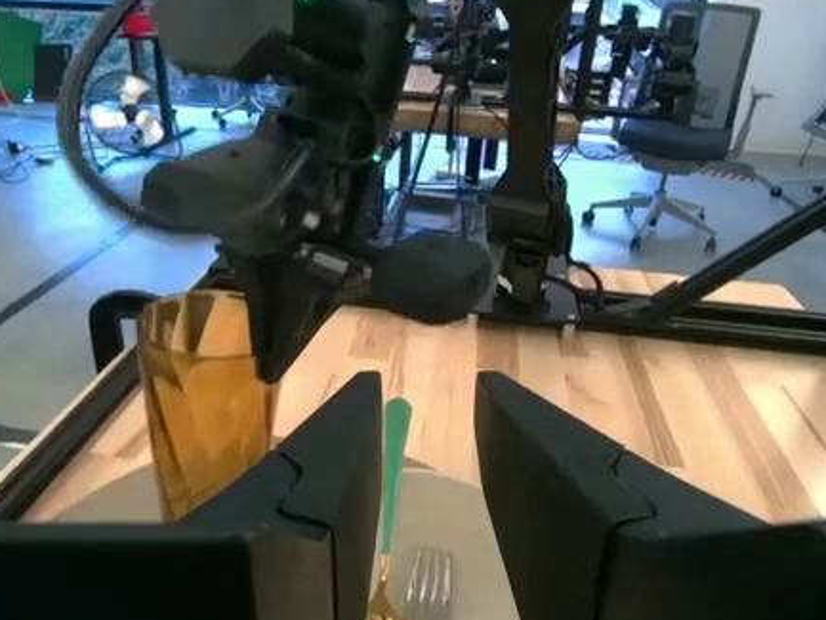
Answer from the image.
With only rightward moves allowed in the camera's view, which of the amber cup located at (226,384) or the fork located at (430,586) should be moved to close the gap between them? the amber cup
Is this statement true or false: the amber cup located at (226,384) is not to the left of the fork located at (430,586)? false
